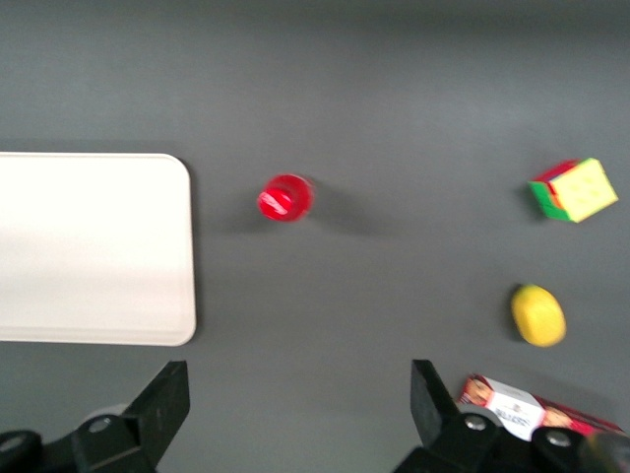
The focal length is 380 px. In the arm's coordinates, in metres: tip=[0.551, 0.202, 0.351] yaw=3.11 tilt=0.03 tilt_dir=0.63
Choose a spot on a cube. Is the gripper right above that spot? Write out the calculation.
Cube: at (574, 189)
Spot straight below the gripper: (320, 236)
Gap right in the picture ≈ 0.304 m
Gap up in the picture ≈ 0.060 m
Picture right, in the arm's axes = (cos(yaw), sin(yaw)) = (cos(3.11), sin(3.11)) = (-1.000, 0.032)
Picture up, in the arm's axes = (-sin(yaw), cos(yaw)) = (-0.032, -1.000)
Move = gap right * picture right + gap up * picture up = 0.304 * (-1.000, 0.032) + 0.060 * (-0.032, -1.000) = (-0.306, -0.050) m
Goal = tip + move = (0.551, 0.202) + (-0.306, -0.050) = (0.245, 0.152) m
Distance to move = sqrt((-0.306)^2 + (-0.050)^2) = 0.310 m
Lined up (within 0.02 m)? 0.310 >= 0.02, so no
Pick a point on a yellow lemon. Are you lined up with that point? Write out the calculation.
Yellow lemon: at (536, 310)
Spot straight below the gripper: (320, 236)
Gap right in the picture ≈ 0.276 m
Gap up in the picture ≈ -0.093 m
Picture right, in the arm's axes = (cos(yaw), sin(yaw)) = (cos(3.11), sin(3.11)) = (-1.000, 0.032)
Picture up, in the arm's axes = (-sin(yaw), cos(yaw)) = (-0.032, -1.000)
Move = gap right * picture right + gap up * picture up = 0.276 * (-1.000, 0.032) + (-0.093) * (-0.032, -1.000) = (-0.273, 0.102) m
Goal = tip + move = (0.551, 0.202) + (-0.273, 0.102) = (0.278, 0.304) m
Distance to move = sqrt((-0.273)^2 + 0.102^2) = 0.291 m
Lined up (within 0.02 m)? 0.291 >= 0.02, so no
